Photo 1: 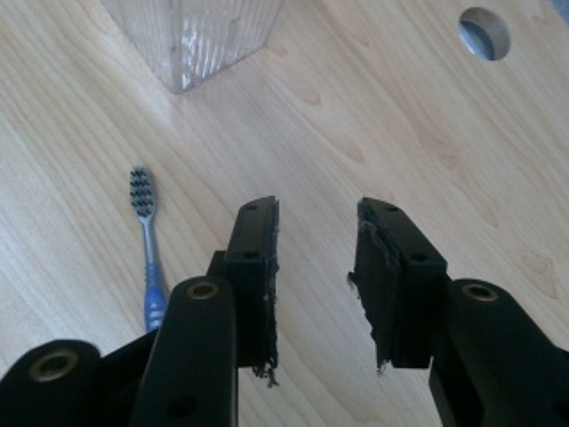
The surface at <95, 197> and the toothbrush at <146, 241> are 3.9 centimetres apart.
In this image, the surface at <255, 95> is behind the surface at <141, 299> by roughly 4.3 centimetres.
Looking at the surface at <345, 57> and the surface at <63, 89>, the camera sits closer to the surface at <63, 89>.
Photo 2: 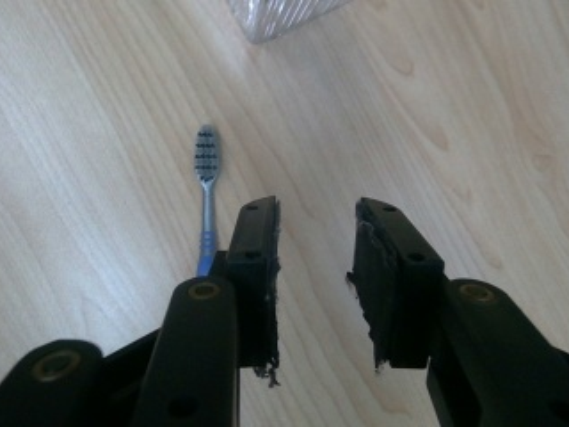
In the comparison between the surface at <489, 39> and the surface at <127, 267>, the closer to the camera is the surface at <127, 267>.
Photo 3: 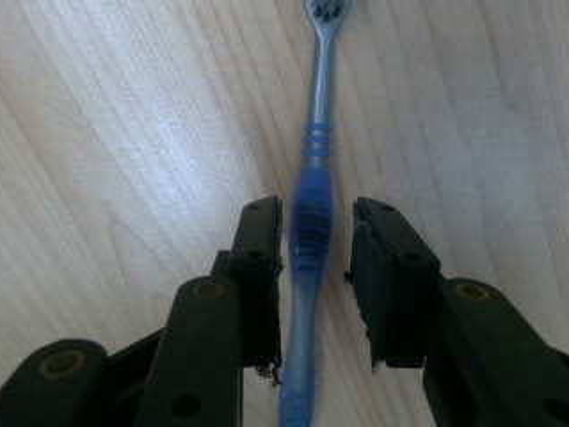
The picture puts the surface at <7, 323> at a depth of 13.8 centimetres.
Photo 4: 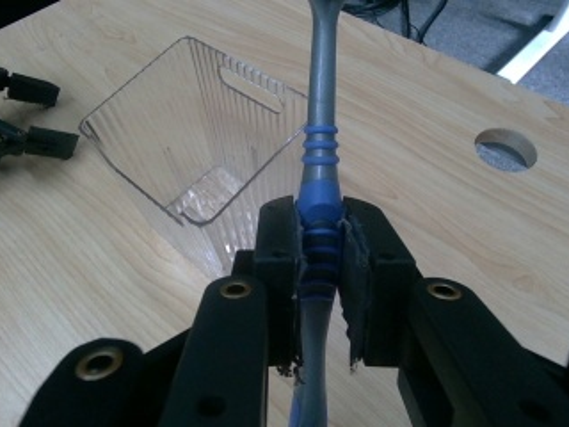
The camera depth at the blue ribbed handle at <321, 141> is 9.9 centimetres.
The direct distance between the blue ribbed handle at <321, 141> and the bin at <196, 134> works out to 21.6 centimetres.
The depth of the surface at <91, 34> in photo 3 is 10.8 centimetres.
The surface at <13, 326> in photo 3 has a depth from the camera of 13.9 centimetres.
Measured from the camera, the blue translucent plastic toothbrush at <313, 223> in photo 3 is 9.6 centimetres away.
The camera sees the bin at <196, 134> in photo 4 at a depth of 29.6 centimetres.
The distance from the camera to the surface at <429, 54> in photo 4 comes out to 40.6 centimetres.
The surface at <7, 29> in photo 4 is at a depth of 47.0 centimetres.
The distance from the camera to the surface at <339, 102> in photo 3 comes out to 11.5 centimetres.
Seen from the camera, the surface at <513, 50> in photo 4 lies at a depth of 137.1 centimetres.
